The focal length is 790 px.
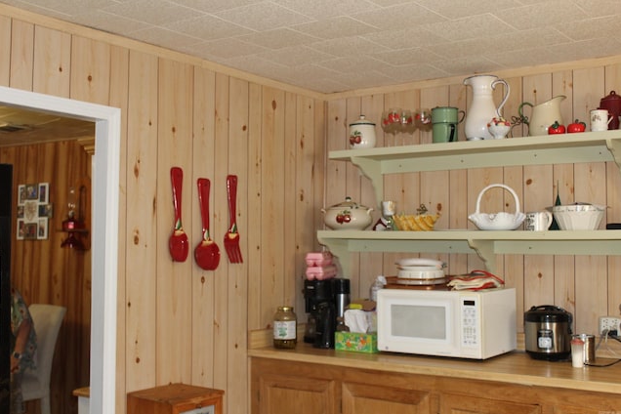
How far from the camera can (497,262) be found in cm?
370

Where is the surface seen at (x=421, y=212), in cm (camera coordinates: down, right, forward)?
(3, 52, 373)

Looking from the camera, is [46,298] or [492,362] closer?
[492,362]

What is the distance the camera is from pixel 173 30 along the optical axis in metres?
3.07

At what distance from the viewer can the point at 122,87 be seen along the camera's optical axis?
3.16m

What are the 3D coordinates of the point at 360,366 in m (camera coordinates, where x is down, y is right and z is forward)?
(0.68, 0.21, 3.38)

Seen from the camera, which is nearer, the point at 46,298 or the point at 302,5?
the point at 302,5

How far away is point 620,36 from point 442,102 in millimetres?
974

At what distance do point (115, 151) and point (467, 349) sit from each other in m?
1.64

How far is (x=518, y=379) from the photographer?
9.84 ft

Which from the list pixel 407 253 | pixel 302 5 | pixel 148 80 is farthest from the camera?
pixel 407 253

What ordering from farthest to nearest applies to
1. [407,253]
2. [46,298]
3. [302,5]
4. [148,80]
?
[46,298], [407,253], [148,80], [302,5]

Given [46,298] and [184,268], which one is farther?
[46,298]

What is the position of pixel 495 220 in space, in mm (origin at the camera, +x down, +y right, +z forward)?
(56, 788, 3373)

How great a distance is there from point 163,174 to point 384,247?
126 centimetres

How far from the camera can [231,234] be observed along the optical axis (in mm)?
3627

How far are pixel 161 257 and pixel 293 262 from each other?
3.04 ft

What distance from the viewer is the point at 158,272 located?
329 cm

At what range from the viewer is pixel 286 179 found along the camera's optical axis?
4.04 m

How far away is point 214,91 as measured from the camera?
3606mm

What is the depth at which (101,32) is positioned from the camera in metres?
3.06

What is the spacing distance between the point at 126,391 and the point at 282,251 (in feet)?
3.79

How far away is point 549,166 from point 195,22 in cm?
171
